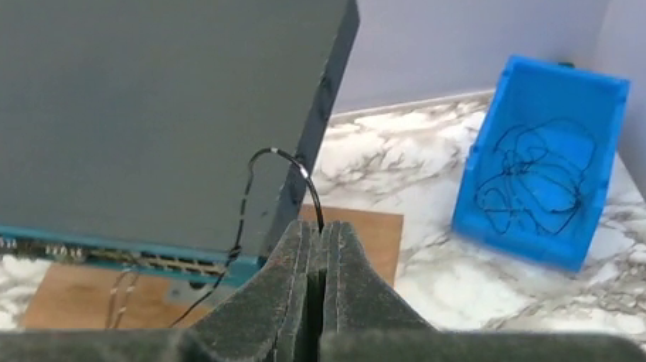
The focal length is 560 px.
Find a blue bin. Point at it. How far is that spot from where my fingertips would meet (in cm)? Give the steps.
Where the fingertips would meet: at (323, 235), depth ≈ 14.9 cm
Blue bin: at (533, 190), depth ≈ 72.4 cm
Forward = object depth - fingertip depth = 72.4 - 14.9 = 57.5 cm
Right of the fingertips ≈ 24.9 cm
Down from the fingertips ≈ 1.8 cm
Distance = √(forward² + right² + down²) = √(57.5² + 24.9² + 1.8²) = 62.7 cm
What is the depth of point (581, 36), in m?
0.811
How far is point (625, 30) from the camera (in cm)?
74.2
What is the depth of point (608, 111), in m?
0.700
